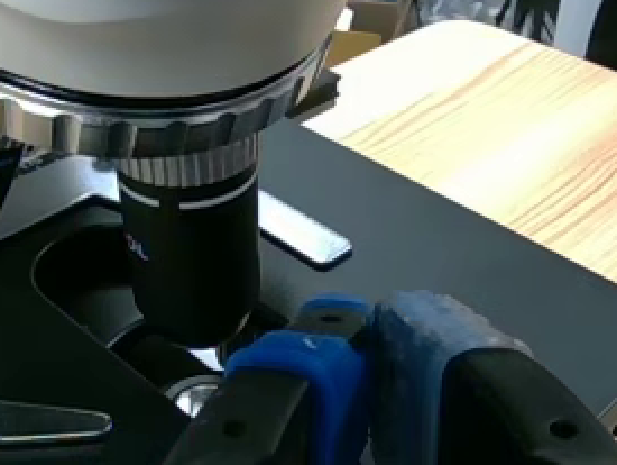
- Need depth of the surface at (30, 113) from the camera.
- 4.3 inches
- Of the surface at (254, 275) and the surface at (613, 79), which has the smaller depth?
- the surface at (254, 275)
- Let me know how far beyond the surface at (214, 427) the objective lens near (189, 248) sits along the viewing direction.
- 1.9 inches
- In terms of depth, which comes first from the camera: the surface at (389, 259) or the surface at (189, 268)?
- the surface at (189, 268)
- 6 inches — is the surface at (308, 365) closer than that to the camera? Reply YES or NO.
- YES
